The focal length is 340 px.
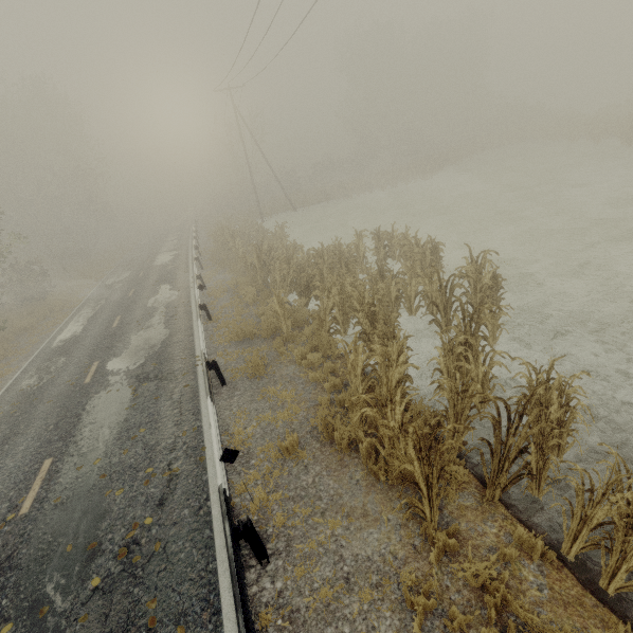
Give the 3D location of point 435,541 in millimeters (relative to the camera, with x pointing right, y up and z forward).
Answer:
(1495, -2832, 4237)

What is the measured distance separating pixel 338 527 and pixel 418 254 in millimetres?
9535

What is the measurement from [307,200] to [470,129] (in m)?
27.4

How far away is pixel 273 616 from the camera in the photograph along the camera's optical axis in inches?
165

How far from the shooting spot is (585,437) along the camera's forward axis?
5.74 metres

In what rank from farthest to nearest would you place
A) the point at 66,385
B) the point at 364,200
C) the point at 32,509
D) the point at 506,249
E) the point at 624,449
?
the point at 364,200
the point at 506,249
the point at 66,385
the point at 32,509
the point at 624,449

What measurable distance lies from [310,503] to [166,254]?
29171 millimetres

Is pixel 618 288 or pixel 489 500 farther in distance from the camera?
pixel 618 288

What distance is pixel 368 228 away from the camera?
23746 mm

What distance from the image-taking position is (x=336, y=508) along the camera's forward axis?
17.4ft

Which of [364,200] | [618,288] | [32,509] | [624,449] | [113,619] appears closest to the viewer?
[113,619]

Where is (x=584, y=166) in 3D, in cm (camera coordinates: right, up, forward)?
(1776, 991, 2284)

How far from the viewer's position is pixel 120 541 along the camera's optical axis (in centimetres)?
543

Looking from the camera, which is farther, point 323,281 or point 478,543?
point 323,281

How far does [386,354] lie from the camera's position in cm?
649

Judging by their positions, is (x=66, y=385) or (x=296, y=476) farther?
(x=66, y=385)

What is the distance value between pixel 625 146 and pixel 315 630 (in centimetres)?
3451

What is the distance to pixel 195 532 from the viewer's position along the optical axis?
17.4 feet
